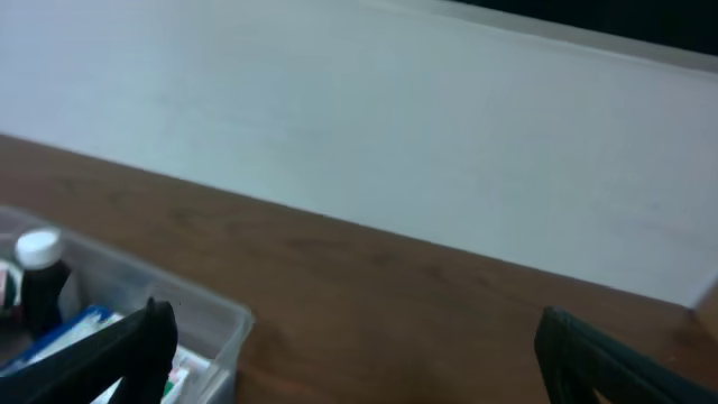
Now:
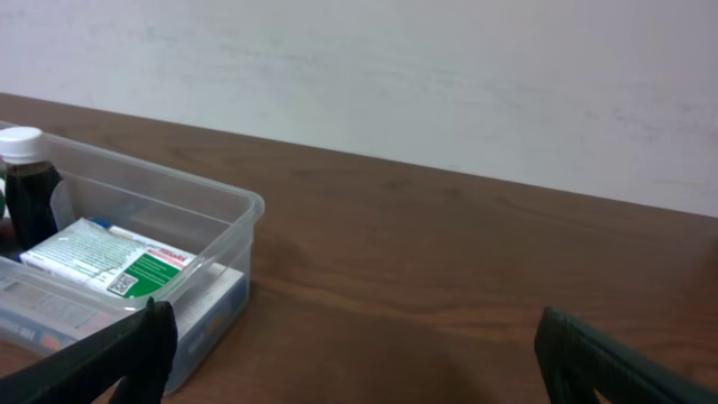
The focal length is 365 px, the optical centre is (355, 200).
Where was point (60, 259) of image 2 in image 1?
hidden
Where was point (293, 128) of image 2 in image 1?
[289, 194]
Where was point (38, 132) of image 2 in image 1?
[54, 238]
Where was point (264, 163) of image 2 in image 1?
[259, 231]
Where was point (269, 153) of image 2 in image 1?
[265, 218]
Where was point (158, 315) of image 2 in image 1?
on the gripper
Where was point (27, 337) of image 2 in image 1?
out of view
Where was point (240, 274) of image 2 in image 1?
[227, 373]
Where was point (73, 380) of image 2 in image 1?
on the gripper
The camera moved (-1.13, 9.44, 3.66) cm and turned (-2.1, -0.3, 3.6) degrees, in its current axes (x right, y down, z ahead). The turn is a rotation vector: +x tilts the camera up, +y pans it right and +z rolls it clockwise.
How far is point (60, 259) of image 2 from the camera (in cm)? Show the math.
In image 1: hidden, so can't triangulate
Depth: about 25.6 cm
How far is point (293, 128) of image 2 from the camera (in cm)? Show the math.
In image 1: (289, 194)
Lens distortion: small
With the camera's turn undone = (289, 194) rotated by (2.1, 0.3, -3.6) degrees = (290, 185)
Disparity in y = 185 - 128 = 57 px
Pixels from centre = 185 - 200 = -15 px
Depth = (focal length * move down - pixels from centre * move ahead) / disparity = (365 * 9.44 - (-15) * 3.66) / 57 = (3445.6 - (-54.9)) / 57 = 3500.5 / 57 = 61.4 cm
